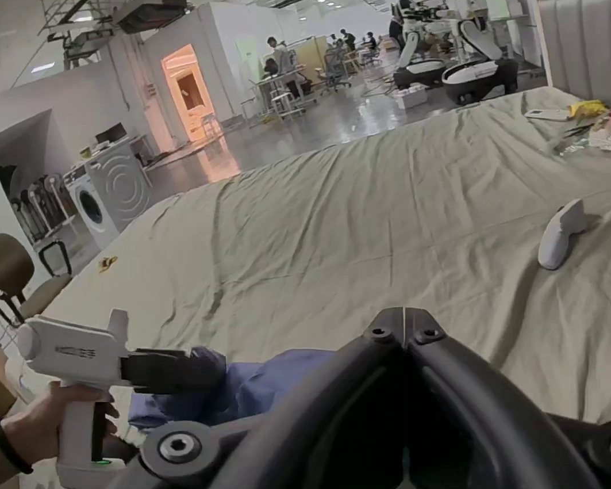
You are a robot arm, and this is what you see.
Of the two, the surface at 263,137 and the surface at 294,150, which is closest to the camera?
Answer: The surface at 294,150.
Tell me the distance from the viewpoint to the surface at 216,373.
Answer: 16.3 inches.
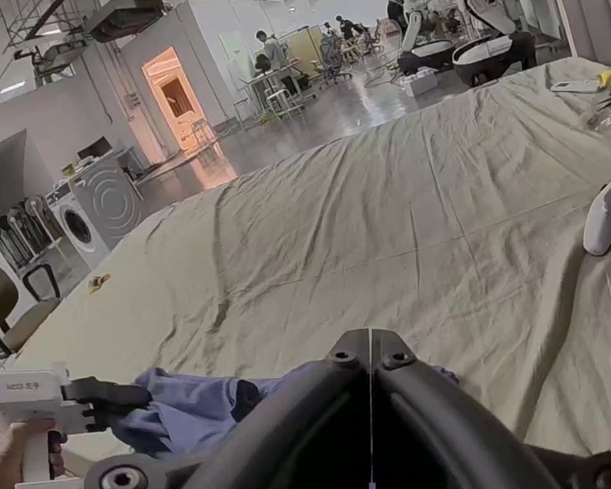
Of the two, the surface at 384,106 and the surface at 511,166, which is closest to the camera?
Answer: The surface at 511,166.
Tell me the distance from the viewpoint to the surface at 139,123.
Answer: 290.8 inches.
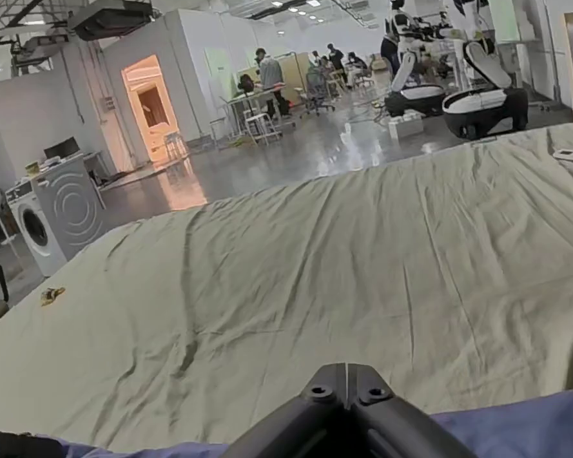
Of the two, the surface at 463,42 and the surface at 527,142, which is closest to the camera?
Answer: The surface at 527,142.
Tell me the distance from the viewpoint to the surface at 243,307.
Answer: 25.6 inches.
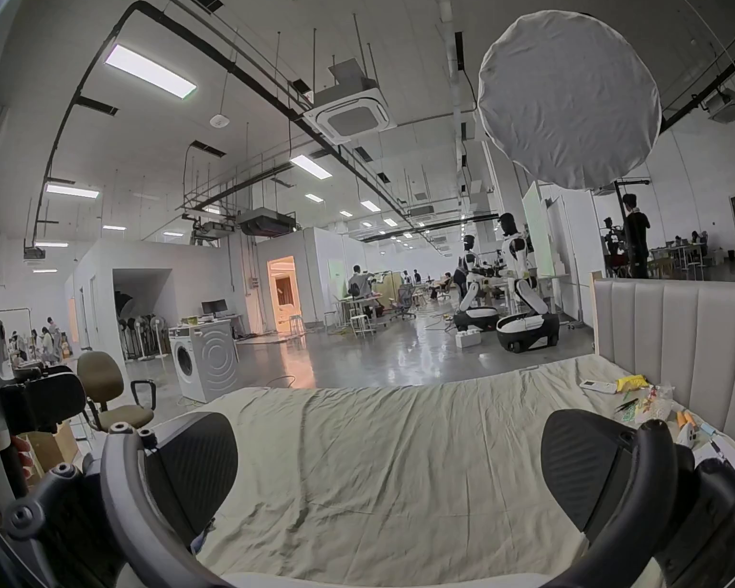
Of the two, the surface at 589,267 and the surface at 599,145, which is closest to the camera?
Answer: The surface at 599,145.
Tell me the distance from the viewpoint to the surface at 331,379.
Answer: 125.7 inches.
